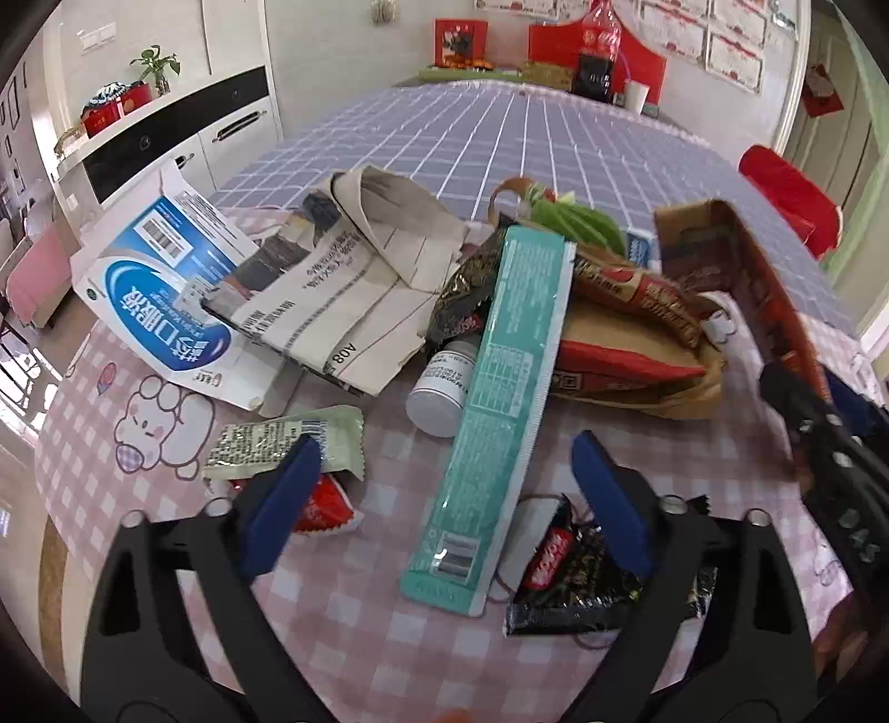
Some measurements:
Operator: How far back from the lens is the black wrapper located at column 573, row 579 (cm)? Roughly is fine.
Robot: approx. 9cm
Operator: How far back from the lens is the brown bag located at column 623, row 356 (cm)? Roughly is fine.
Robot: approx. 12cm
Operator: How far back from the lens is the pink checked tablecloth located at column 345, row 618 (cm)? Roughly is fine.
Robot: approx. 9cm
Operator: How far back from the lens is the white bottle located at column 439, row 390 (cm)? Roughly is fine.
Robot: approx. 13cm
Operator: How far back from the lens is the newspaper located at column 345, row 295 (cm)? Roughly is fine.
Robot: approx. 16cm
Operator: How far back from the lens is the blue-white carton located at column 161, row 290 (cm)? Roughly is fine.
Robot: approx. 16cm
